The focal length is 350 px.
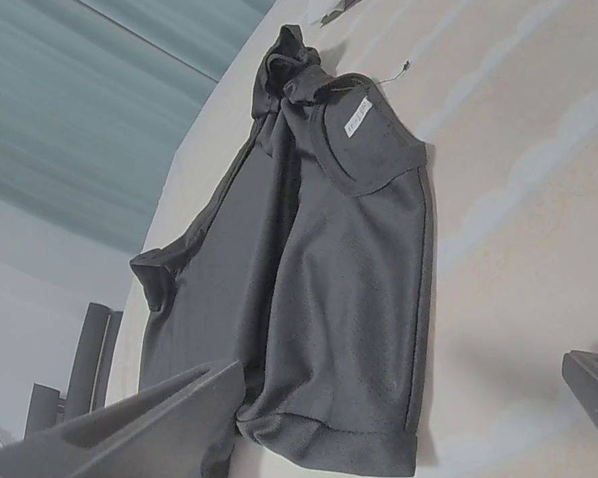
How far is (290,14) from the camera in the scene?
27.85 inches

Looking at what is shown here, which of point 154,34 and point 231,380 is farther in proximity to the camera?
point 154,34

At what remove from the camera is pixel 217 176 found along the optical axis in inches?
23.35

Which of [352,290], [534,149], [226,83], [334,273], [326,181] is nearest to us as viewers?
[534,149]

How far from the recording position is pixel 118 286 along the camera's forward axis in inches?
100.63

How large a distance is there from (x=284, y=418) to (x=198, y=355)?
0.204m

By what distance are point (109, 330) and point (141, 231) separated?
2.344 ft

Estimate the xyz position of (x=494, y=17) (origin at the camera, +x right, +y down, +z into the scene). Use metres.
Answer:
(0.109, -0.130, 0.157)

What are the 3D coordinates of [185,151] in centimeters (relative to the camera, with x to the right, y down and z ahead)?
(-44.6, -32.2, 133.5)

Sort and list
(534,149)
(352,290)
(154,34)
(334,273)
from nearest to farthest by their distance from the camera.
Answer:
(534,149) < (352,290) < (334,273) < (154,34)

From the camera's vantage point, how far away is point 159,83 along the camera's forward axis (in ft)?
5.634

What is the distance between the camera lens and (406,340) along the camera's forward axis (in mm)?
139

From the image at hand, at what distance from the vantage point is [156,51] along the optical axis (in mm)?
1583

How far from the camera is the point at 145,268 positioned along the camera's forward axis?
51.8cm

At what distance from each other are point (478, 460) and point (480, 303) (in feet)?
0.191

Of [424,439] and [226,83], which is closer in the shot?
[424,439]

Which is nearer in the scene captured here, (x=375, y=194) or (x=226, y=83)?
(x=375, y=194)

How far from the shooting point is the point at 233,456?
0.248 meters

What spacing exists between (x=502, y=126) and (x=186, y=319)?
421mm

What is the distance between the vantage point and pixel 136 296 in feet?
3.229

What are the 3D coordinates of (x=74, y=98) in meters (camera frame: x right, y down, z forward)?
(-1.275, -0.707, 1.747)

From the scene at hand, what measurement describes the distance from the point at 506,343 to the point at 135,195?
8.138 ft

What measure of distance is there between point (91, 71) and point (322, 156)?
6.331 feet
